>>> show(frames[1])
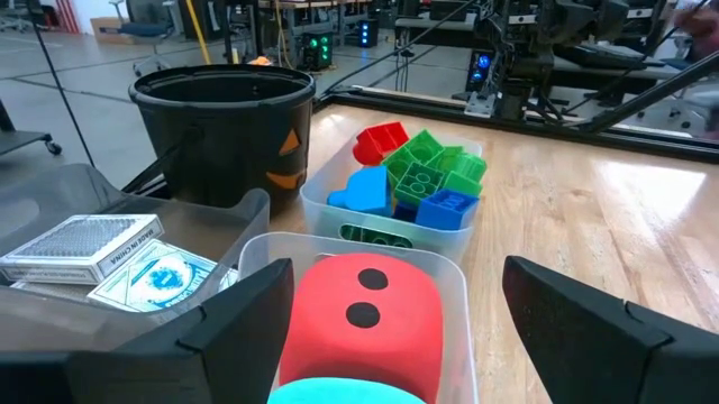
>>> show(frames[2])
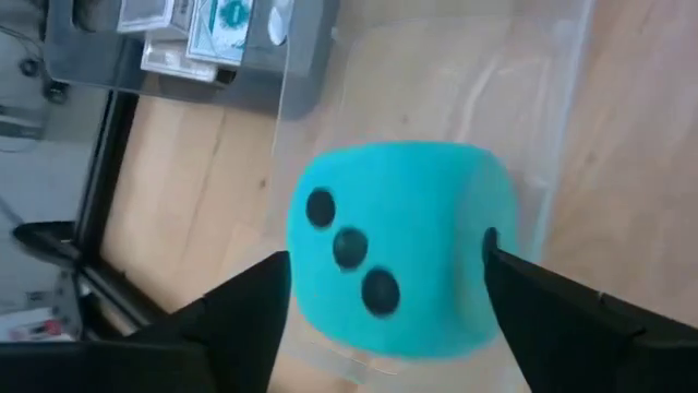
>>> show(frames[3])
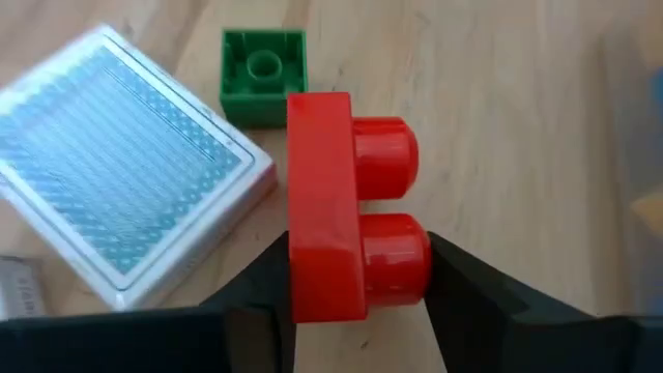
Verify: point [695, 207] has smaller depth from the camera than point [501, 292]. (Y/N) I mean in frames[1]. N
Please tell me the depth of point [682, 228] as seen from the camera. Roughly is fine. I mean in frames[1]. 17 in
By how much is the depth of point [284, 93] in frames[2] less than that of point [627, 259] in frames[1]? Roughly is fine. 6 in
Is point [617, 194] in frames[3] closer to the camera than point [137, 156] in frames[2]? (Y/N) Y
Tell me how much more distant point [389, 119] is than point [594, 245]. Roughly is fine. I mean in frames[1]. 13 in
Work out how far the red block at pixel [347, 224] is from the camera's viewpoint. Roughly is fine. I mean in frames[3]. 3 in
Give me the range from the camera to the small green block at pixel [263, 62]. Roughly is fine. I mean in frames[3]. 5 in
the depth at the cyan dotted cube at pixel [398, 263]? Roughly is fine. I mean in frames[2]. 5 in
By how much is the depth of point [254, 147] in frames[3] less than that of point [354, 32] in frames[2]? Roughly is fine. 4 in
